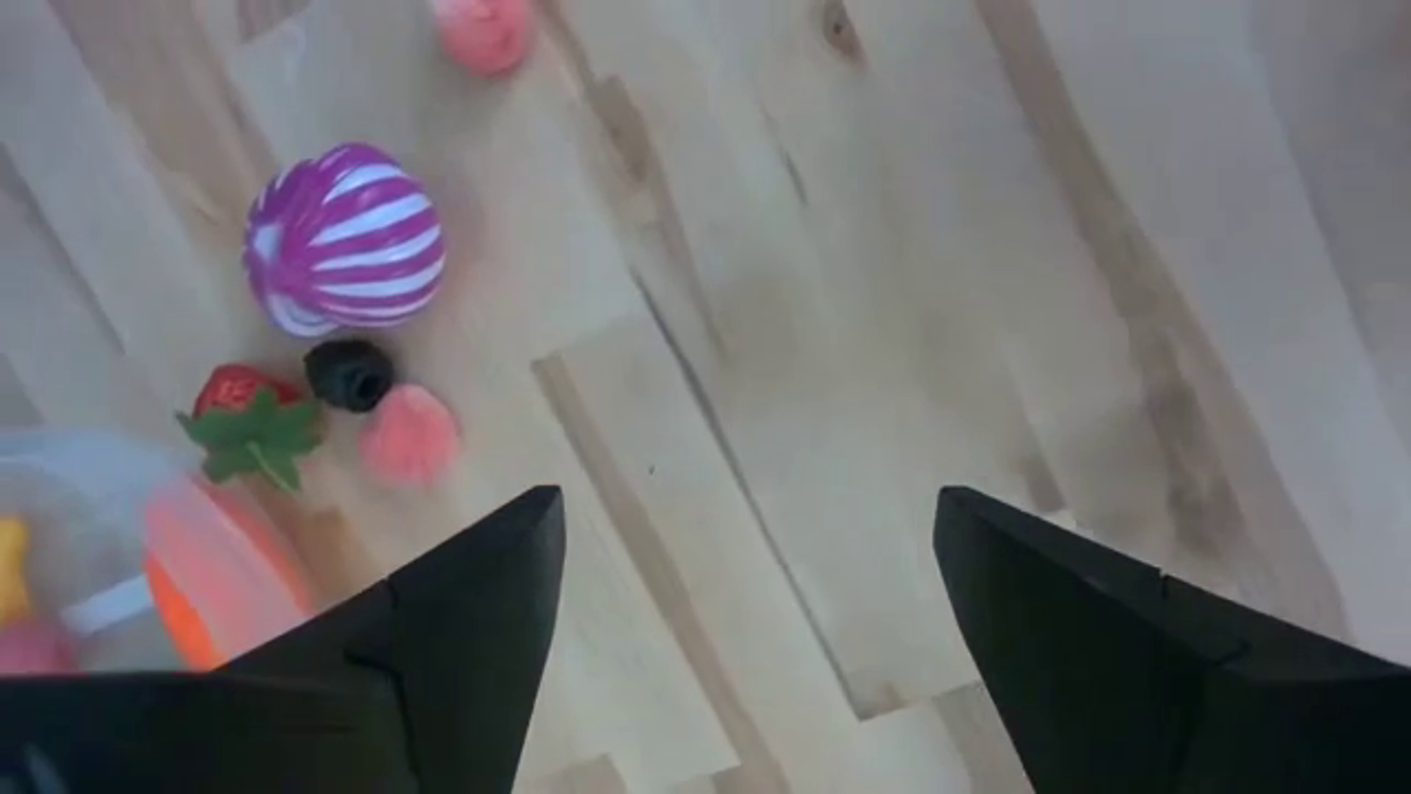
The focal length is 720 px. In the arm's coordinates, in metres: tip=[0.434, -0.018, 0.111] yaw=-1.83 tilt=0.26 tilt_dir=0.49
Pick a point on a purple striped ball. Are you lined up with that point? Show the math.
Purple striped ball: pixel (345, 245)
Spot straight below the gripper: (807, 393)
Error right in the image ≈ -0.117 m
Error up in the image ≈ 0.043 m
Image right, in the arm's axes = (cos(yaw), sin(yaw)) = (cos(-1.83), sin(-1.83)) = (-0.256, -0.967)
Image up, in the arm's axes = (-sin(yaw), cos(yaw)) = (0.967, -0.256)
Move = error right * image right + error up * image up = -0.117 * (-0.256, -0.967) + 0.043 * (0.967, -0.256) = (0.072, 0.102) m
Goal = tip + move = (0.434, -0.018) + (0.072, 0.102) = (0.506, 0.084) m
Length of the move = sqrt(0.072^2 + 0.102^2) = 0.125 m
Lined up (within 0.02 m)? 0.125 >= 0.02, so no
